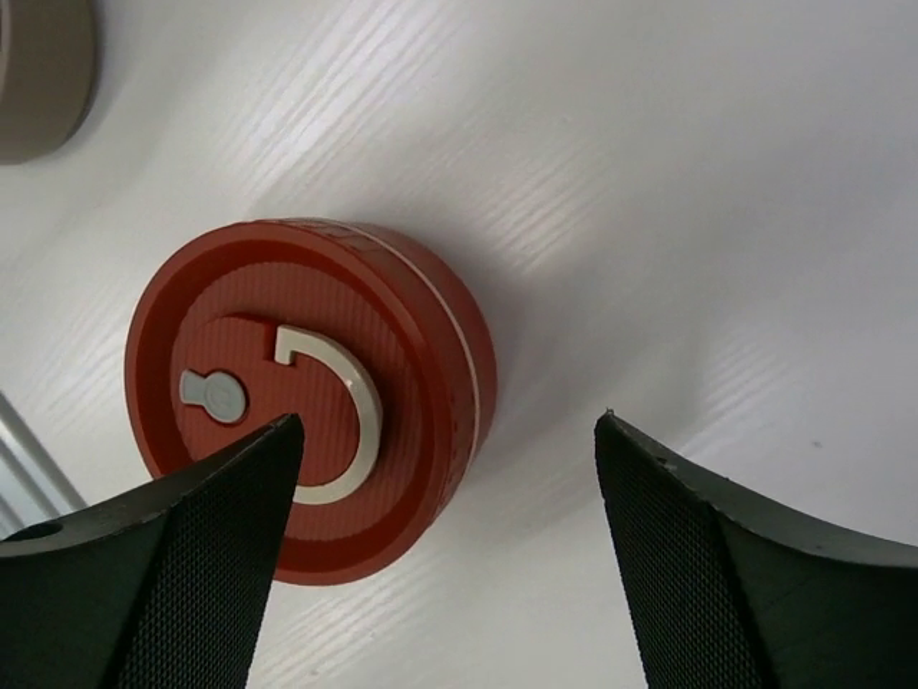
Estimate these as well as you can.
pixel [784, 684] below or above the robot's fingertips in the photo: below
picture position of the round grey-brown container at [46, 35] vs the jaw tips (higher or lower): higher
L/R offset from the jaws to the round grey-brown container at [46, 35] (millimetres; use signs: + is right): -149
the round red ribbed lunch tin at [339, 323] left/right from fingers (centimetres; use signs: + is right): -3.1
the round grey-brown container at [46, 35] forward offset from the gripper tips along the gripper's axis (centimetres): 14.2
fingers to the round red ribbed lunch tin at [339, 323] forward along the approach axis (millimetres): 30
